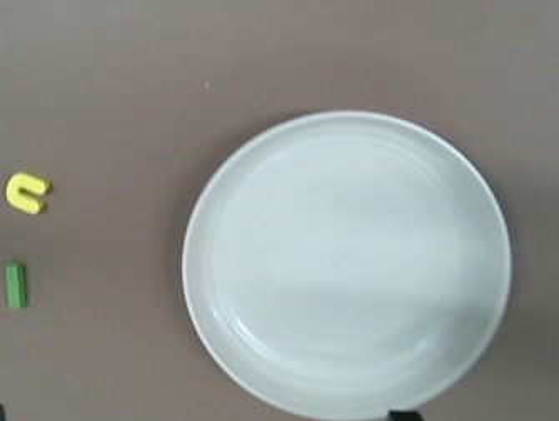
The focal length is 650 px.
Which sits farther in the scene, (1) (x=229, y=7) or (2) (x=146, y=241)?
(2) (x=146, y=241)

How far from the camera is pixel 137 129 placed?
15.92 inches

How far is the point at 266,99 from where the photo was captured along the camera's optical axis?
0.397 metres

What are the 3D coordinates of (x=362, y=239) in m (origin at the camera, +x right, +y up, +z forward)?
(0.052, -0.018, 0.414)

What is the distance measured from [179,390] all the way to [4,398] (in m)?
0.129

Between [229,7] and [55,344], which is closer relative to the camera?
[229,7]

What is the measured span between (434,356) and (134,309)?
0.655 feet

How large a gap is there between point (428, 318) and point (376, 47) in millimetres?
174

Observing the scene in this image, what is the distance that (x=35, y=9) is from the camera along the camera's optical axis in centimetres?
38.7

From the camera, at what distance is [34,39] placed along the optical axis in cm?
39.2

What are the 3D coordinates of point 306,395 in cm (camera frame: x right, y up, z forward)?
(1.7, -12.1, 43.1)

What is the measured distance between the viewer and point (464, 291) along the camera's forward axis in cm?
41.2

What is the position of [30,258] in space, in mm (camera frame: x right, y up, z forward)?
(-169, -32, 429)

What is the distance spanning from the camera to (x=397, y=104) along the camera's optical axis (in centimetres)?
39.6

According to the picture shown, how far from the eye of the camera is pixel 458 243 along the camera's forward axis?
40.7 cm

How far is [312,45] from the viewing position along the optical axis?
0.388 meters

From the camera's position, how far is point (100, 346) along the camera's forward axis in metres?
0.444

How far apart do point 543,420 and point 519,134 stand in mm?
194

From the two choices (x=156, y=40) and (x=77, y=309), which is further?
(x=77, y=309)

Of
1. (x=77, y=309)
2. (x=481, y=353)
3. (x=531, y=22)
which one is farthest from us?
(x=77, y=309)

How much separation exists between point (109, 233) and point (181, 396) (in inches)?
4.96

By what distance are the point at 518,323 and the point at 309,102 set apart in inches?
7.75

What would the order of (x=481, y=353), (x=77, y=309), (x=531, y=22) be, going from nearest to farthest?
(x=531, y=22) → (x=481, y=353) → (x=77, y=309)
